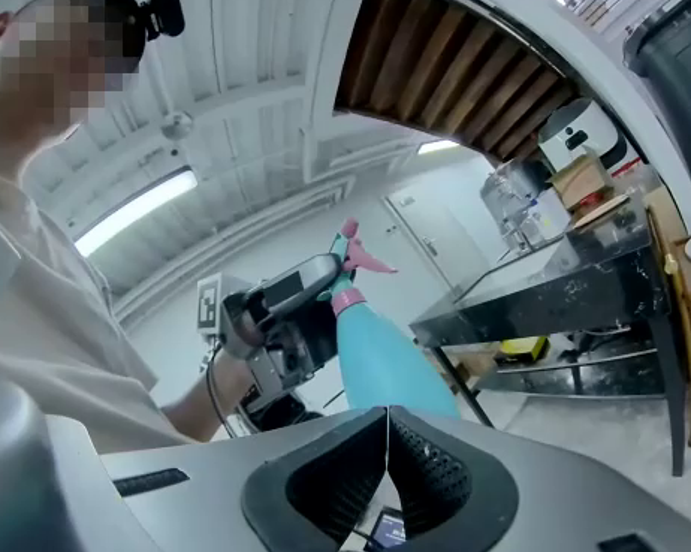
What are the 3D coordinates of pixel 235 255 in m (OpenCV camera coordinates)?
(-1.390, -0.277, 2.803)

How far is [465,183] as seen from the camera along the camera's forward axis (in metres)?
3.793

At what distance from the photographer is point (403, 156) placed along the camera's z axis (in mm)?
3188

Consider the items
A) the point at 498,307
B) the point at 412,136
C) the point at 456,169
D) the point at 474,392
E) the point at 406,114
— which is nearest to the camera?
the point at 498,307

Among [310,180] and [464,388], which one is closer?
[464,388]

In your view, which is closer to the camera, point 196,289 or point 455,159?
point 196,289

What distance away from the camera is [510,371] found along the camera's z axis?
0.864 m

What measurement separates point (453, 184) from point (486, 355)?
11.201ft

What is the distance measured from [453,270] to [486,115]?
213.5 centimetres

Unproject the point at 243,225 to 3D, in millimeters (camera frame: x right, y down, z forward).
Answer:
(-1134, -567, 2450)

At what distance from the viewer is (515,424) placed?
0.885 meters

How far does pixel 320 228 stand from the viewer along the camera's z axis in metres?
3.064

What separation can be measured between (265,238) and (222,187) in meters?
0.866

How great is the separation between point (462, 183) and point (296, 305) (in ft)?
15.004

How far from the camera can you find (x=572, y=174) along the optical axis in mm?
884

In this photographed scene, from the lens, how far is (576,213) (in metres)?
0.942

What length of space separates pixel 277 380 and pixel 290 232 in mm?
2929

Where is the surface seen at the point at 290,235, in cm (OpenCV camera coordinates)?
(-71.6, -53.0, 297.6)

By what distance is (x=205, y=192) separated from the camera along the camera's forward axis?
210.1cm

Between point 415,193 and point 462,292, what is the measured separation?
3.015 m

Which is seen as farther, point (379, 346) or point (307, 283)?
point (307, 283)

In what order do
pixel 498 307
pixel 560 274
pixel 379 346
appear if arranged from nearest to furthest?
1. pixel 379 346
2. pixel 560 274
3. pixel 498 307

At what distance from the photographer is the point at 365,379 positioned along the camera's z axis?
0.537 feet
